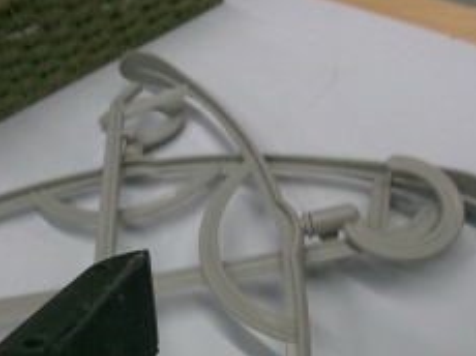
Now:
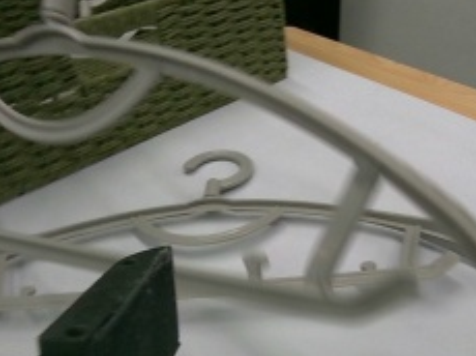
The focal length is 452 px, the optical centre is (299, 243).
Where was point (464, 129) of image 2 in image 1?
[437, 48]
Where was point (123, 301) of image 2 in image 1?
on the gripper
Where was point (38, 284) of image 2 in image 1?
out of view
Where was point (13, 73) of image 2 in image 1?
out of view
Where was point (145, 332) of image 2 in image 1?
on the gripper
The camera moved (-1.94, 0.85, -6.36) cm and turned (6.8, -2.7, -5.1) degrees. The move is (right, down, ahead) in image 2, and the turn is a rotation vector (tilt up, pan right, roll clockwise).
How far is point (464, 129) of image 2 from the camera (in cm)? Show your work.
Same point in image 1: (437, 48)
Lens distortion: small
With the camera's turn undone = (437, 48) rotated by (-6.8, 2.7, 5.1) degrees = (469, 120)
Shift in y = 120 − 129 = -9 px, too small to triangulate
Depth by eye ≈ 43.1 cm
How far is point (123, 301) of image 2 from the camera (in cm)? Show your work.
Same point in image 1: it moves with the camera, so can't triangulate
Depth by eye ≈ 7.5 cm
